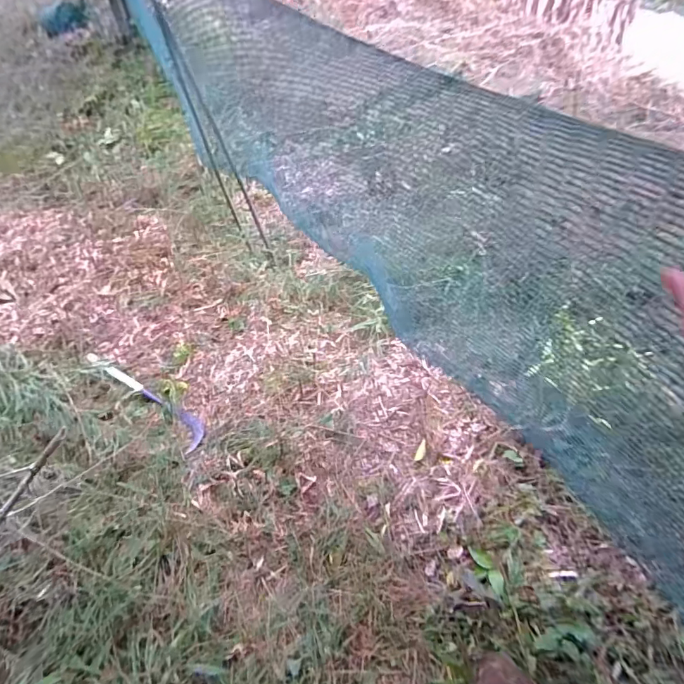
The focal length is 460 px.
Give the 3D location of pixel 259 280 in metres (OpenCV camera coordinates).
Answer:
(-0.379, -0.281, 2.107)

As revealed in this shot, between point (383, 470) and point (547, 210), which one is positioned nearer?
point (383, 470)

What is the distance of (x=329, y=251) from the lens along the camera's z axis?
2.648 metres

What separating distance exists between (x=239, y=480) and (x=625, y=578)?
112.2 centimetres

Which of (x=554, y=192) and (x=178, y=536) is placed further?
(x=554, y=192)

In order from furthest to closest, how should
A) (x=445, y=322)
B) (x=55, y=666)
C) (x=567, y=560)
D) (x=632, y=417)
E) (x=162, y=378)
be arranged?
(x=445, y=322), (x=162, y=378), (x=632, y=417), (x=567, y=560), (x=55, y=666)

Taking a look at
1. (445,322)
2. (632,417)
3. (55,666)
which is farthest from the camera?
(445,322)

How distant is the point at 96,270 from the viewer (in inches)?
86.81

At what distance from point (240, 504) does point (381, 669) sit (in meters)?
0.581

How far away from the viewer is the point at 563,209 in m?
1.815

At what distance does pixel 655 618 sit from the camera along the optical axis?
44.48 inches

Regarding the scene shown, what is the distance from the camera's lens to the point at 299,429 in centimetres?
150.6

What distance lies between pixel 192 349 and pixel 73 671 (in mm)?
1105

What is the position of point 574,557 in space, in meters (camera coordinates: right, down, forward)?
(0.660, 0.613, 1.292)

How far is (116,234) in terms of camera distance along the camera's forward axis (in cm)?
247.1

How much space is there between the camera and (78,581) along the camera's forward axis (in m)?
1.240

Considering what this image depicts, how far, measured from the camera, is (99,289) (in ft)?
6.918

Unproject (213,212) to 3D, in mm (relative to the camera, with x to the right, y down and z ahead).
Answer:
(-709, -709, 2534)

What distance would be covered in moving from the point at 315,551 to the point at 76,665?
0.669 m

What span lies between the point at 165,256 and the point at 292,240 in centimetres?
70.2

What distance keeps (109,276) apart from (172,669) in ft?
5.658

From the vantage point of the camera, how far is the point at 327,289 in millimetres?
2050
